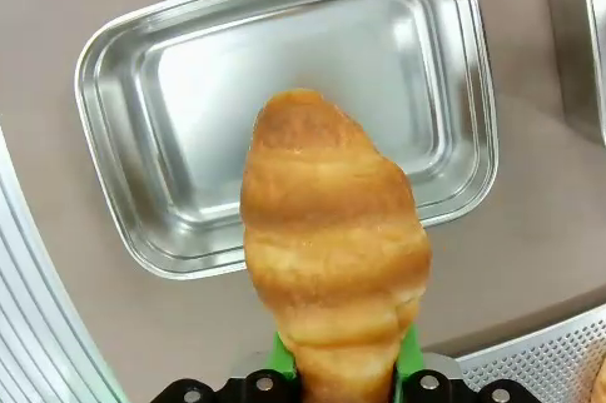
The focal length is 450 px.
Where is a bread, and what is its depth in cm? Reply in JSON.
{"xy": [332, 254], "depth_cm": 10.4}
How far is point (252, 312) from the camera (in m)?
0.29
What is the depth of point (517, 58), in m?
0.25
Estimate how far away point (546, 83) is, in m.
0.26
